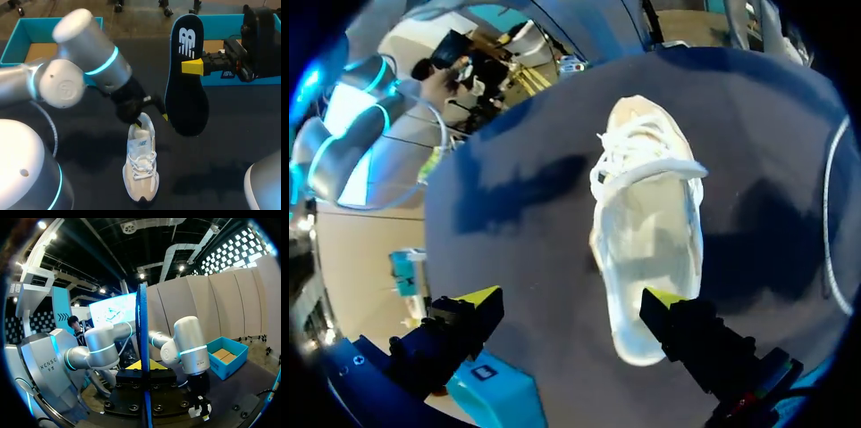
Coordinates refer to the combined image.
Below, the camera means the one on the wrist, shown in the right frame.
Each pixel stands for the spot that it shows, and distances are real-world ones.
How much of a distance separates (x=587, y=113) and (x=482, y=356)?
0.63 meters

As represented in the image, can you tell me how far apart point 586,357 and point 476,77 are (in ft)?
6.97

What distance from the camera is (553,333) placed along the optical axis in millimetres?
290

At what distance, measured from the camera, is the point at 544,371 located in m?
0.30

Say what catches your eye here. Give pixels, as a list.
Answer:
- shoe [651,223]

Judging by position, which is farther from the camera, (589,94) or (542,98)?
(542,98)

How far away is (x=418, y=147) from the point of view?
136.3cm

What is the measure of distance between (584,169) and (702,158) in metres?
0.17

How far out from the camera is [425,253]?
661mm

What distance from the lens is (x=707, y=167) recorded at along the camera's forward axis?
188mm

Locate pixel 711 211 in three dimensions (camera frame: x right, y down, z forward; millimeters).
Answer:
(168, -9, 186)

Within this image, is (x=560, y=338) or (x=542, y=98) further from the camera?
(x=542, y=98)

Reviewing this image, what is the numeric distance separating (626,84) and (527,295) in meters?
0.41

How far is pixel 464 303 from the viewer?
77 mm

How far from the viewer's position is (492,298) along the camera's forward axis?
0.09 m

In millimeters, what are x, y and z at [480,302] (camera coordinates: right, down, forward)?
(-48, 43, 83)

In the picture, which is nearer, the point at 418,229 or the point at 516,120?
the point at 516,120

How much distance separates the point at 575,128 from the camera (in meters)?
0.29
